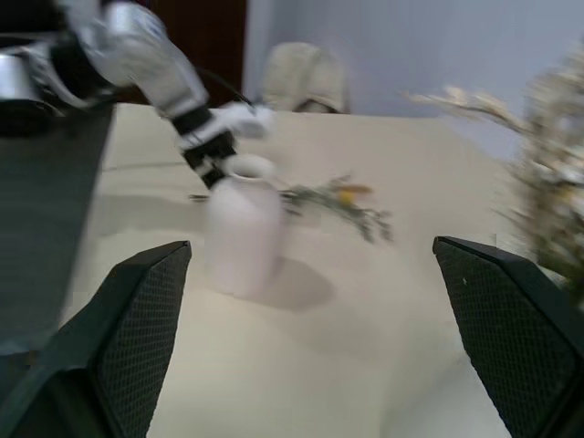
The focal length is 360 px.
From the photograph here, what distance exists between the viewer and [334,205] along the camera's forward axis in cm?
54.7

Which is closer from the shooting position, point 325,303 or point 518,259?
point 518,259

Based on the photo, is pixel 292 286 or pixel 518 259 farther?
pixel 292 286

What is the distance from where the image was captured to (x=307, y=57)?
1.133m

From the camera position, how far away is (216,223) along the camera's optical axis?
339 millimetres

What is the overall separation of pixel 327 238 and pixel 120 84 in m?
0.305

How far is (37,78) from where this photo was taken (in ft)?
1.132

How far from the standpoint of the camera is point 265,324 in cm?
37.3

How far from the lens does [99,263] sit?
402 millimetres

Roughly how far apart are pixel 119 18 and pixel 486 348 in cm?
37.6

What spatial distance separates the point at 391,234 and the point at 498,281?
18.00 inches

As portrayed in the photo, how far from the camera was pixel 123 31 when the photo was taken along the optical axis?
0.323 meters

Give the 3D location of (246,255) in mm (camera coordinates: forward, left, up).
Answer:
(341, 38, -35)

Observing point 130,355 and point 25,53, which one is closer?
point 130,355

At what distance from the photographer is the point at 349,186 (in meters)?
0.599

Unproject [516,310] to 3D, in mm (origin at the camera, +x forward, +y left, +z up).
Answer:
(69, -44, -18)

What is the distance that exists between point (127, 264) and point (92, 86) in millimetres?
351

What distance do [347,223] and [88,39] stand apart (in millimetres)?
375

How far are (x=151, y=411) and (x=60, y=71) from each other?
37.8 cm

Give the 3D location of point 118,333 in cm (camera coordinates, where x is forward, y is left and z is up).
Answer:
(6.0, 2.9, -2.0)

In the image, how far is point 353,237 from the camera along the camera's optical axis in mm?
500
